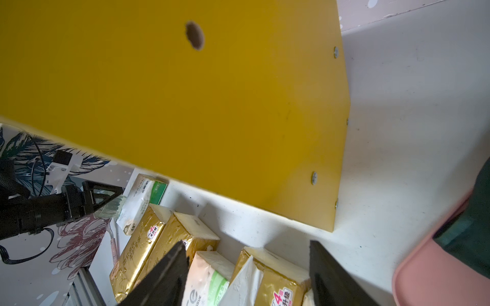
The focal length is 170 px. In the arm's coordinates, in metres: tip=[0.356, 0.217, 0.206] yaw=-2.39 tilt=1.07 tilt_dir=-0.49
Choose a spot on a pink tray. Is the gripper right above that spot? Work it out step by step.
Pink tray: pixel (432, 279)
Where the gripper would land: (317, 253)
Offset right in the image ≈ 0.110 m
Offset up in the image ≈ -0.022 m
Image right, in the arm's axes = (cos(yaw), sin(yaw)) = (cos(-2.39), sin(-2.39)) = (-0.731, -0.683)
Image up, in the arm's axes = (-sin(yaw), cos(yaw)) = (0.683, -0.731)
Move = offset right × image right + offset up × image up = 0.110 × (-0.731, -0.683) + (-0.022) × (0.683, -0.731) = (-0.095, -0.059) m
Target = tip + move = (0.356, 0.217) + (-0.095, -0.059) = (0.261, 0.158) m
Distance to move = √((-0.095)² + (-0.059)²) = 0.112 m
Lined up (within 0.02 m)? 0.112 ≥ 0.02, so no
